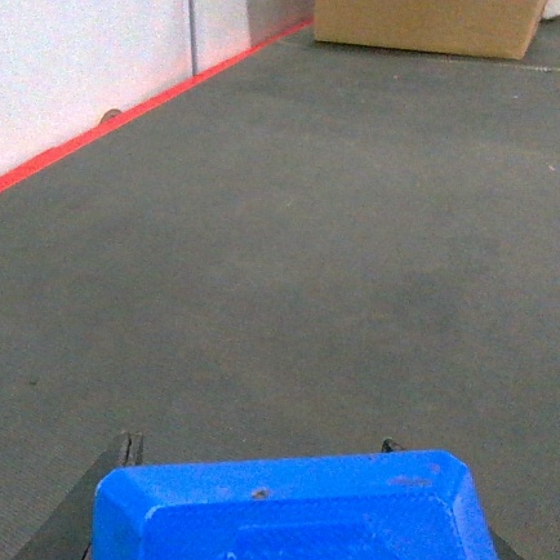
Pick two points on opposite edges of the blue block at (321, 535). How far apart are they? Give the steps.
Actual size ≈ 4.7 cm
Edges: (93, 535), (488, 535)
Apparent size = 488 - 93 = 395 px
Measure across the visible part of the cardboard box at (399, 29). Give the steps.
Actual size ≈ 45.9 cm
Edges: (315, 29), (536, 29)
Apparent size = 536 - 315 = 221 px
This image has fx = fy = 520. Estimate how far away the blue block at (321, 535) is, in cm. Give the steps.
Distance from the camera = focal length × actual size / apparent size = 520 × 4.7 / 395 = 6.2 cm
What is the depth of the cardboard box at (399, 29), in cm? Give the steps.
Distance from the camera = focal length × actual size / apparent size = 520 × 45.9 / 221 = 108.0 cm
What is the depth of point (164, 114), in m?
0.885
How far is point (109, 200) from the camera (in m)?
0.643
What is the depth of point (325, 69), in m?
1.072
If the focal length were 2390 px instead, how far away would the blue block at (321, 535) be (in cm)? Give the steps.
Distance from the camera = focal length × actual size / apparent size = 2390 × 4.7 / 395 = 28.4 cm
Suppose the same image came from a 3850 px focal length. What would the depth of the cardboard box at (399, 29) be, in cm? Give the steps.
Distance from the camera = focal length × actual size / apparent size = 3850 × 45.9 / 221 = 799.6 cm
